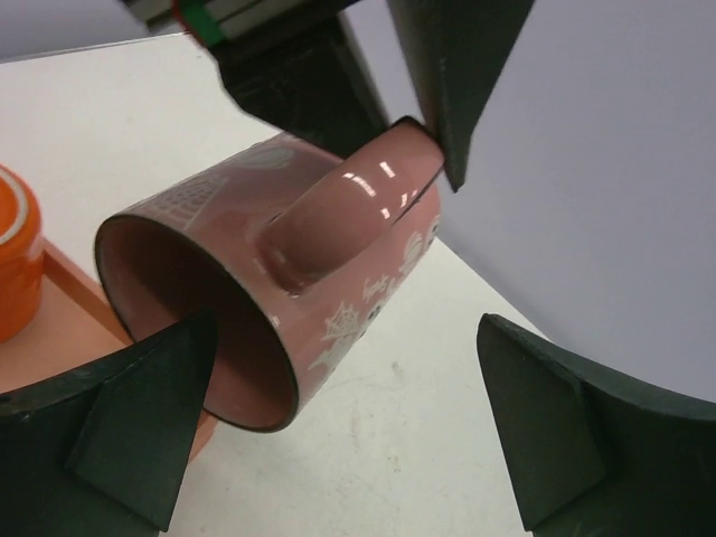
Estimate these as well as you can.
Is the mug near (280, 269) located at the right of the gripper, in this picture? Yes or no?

No.

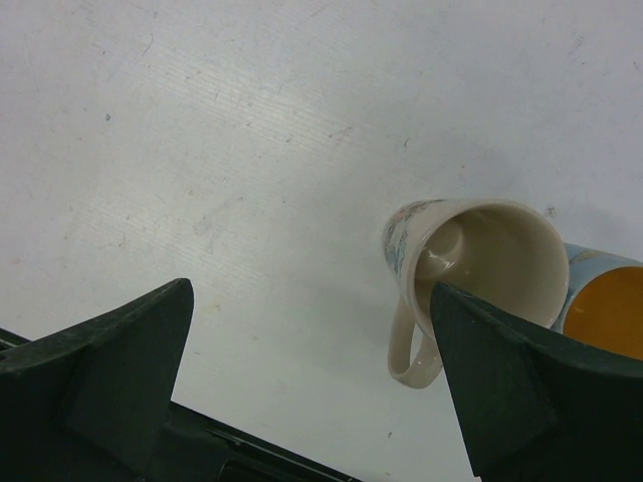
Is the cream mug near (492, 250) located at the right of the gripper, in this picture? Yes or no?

Yes.

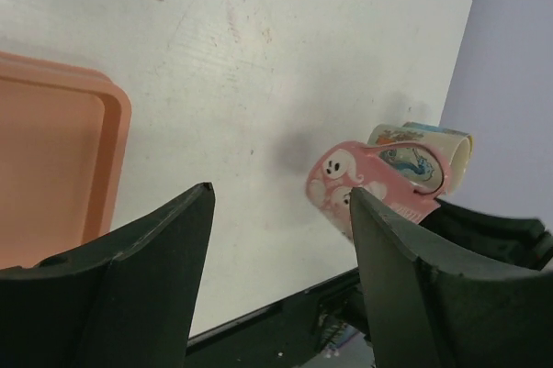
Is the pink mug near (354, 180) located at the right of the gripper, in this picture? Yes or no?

Yes.

